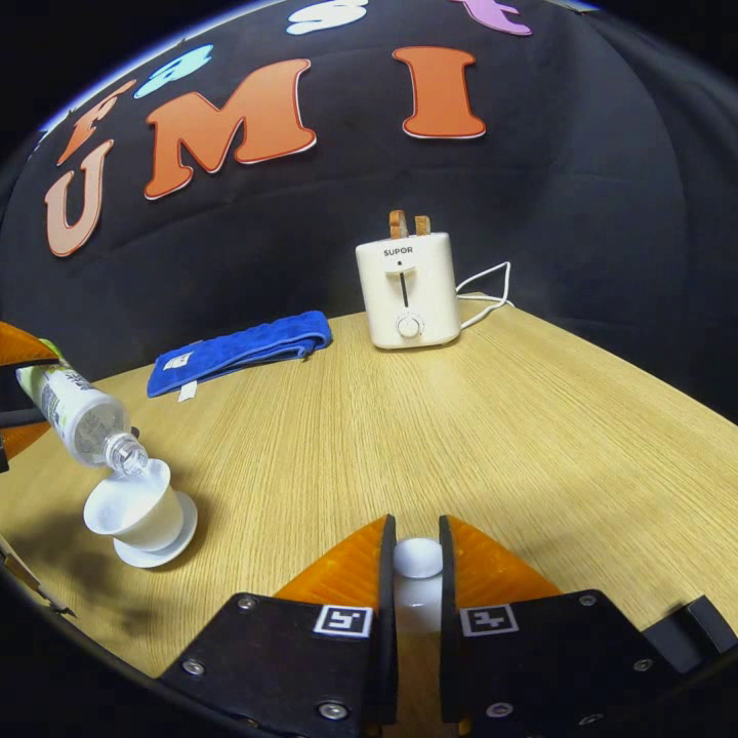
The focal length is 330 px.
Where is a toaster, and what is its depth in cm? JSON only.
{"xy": [410, 289], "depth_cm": 40.9}
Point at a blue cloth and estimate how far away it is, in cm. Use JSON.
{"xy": [237, 350], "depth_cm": 49.8}
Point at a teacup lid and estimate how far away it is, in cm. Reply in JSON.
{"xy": [416, 561], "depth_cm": 11.0}
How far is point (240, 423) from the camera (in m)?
0.33
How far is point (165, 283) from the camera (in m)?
0.53
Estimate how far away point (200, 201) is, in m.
0.45
